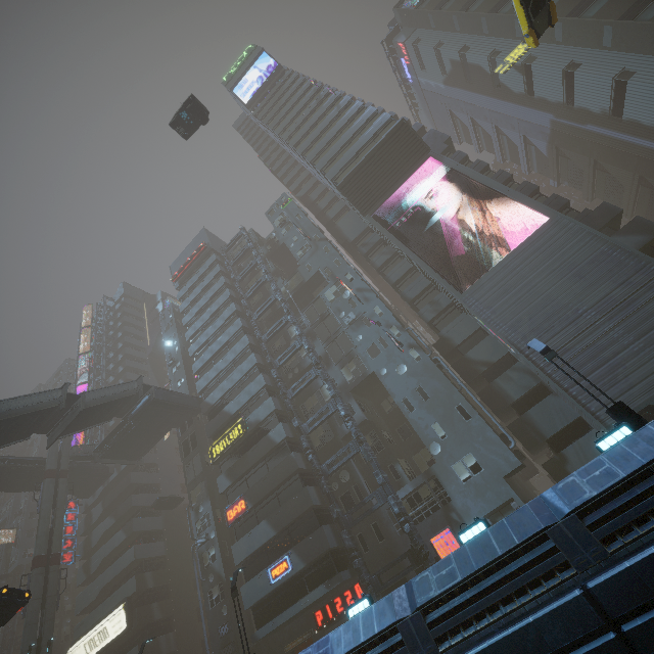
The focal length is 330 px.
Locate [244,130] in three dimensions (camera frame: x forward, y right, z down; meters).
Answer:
(72.00, -18.11, -43.31)

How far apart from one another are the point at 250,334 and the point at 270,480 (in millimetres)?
17020

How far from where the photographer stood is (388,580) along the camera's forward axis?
2103 centimetres

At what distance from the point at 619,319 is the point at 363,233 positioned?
26.0 m

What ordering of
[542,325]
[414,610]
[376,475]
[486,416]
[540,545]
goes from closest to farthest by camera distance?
1. [540,545]
2. [414,610]
3. [542,325]
4. [376,475]
5. [486,416]

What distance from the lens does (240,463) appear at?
30.3 metres

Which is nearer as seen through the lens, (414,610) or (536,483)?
(414,610)

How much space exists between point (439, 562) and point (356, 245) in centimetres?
3299

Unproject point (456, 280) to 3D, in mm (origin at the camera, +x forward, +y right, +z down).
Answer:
(47969, 18963, -6821)

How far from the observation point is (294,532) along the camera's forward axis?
25.1 m

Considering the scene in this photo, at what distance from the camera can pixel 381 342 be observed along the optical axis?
30.2 meters

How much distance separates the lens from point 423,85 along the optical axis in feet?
210

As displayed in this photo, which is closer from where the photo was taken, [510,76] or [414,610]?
[414,610]

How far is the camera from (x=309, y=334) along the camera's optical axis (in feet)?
117

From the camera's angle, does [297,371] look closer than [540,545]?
No

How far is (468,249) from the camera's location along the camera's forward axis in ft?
159

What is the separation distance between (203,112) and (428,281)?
2519 cm

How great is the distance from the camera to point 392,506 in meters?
22.2

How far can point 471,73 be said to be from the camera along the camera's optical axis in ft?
166

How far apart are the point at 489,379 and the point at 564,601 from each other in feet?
59.4

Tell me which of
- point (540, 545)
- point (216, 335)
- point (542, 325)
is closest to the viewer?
point (540, 545)

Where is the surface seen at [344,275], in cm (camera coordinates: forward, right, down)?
(3588, 196, -566)

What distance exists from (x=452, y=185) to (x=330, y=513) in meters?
39.6
